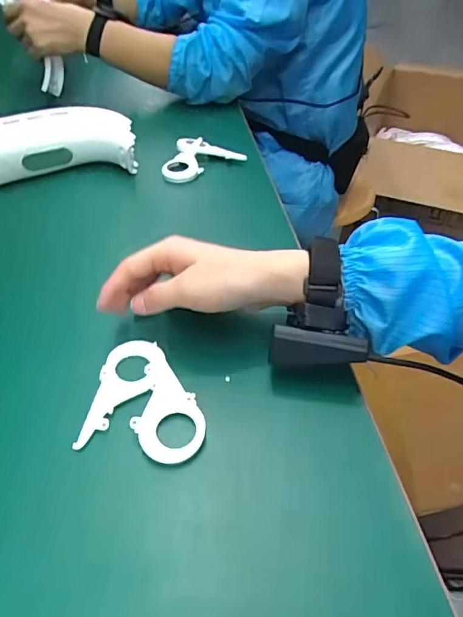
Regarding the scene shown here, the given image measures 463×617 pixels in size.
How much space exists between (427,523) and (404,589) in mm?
192

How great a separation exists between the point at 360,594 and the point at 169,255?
34.7 cm

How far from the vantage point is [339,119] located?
3.042 feet

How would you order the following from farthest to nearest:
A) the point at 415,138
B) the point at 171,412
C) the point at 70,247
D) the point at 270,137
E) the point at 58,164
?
the point at 415,138 > the point at 270,137 > the point at 70,247 > the point at 58,164 > the point at 171,412

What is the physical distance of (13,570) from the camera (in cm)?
42.2

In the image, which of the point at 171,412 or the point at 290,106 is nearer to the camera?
the point at 171,412

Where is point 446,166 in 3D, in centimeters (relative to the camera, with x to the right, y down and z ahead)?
(60.6, -40.0, 131.2)

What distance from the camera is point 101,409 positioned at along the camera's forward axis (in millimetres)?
333

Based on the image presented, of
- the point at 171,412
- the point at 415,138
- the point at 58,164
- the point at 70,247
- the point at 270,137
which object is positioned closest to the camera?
the point at 171,412

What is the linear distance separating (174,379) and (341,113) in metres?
0.76

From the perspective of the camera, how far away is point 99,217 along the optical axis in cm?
63.3

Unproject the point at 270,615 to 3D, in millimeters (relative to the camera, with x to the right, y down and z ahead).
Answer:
(35, 277, 420)

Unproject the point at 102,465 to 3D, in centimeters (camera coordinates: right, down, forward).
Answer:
(-13.0, 15.9, 47.2)

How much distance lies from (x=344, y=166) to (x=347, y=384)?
85.5 cm

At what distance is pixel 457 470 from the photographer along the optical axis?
579 millimetres

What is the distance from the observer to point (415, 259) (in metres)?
0.32

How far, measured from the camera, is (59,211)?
63.1 cm

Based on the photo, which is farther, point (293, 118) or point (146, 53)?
point (293, 118)

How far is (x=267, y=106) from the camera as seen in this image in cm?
80.9

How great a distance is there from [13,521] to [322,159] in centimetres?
86.9

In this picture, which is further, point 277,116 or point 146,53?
point 277,116

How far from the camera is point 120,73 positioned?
69.0 centimetres

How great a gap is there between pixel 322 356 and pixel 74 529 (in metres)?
0.30
